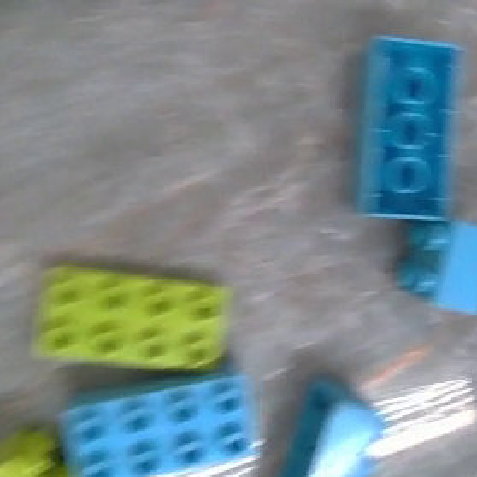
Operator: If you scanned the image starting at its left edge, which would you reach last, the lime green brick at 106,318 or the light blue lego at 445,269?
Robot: the light blue lego
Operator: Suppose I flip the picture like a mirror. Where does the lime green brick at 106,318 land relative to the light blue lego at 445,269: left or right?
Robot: right
